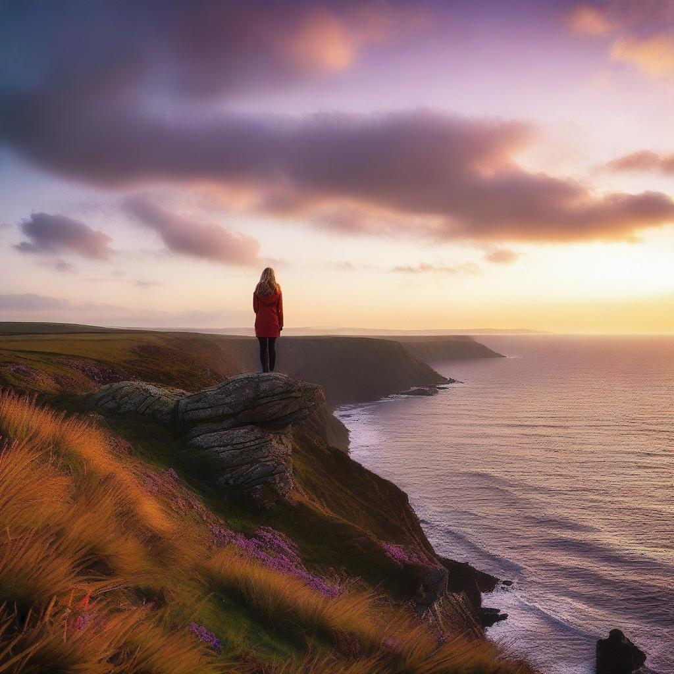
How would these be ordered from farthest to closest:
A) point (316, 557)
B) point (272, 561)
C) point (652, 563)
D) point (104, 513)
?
point (652, 563) > point (316, 557) > point (272, 561) > point (104, 513)

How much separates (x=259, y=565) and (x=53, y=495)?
164 inches

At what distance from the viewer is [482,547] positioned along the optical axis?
40812 mm

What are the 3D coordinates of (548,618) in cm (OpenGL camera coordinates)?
(1406, -1869, -3092)

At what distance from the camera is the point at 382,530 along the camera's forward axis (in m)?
25.8

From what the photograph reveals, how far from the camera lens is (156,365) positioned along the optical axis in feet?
115

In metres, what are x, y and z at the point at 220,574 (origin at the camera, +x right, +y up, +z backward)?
(-1.88, -3.85, -7.53)

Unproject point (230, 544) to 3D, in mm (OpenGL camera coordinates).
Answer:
(-2368, -4626, -10367)

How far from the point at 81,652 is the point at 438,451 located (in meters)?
75.0

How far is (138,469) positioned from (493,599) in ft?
98.5

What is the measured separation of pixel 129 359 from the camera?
35094 mm

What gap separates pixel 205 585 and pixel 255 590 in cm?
79

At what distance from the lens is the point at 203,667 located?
175 inches

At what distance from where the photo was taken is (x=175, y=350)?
54875mm

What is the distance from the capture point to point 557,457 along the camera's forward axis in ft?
230

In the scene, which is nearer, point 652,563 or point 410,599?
point 410,599

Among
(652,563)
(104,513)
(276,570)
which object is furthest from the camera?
(652,563)

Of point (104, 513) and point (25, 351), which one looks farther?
point (25, 351)

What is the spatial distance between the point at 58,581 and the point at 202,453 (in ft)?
39.6

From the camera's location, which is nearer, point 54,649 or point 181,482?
point 54,649

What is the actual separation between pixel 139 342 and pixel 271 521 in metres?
45.6

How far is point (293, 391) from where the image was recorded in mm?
17500

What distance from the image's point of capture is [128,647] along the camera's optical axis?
162 inches
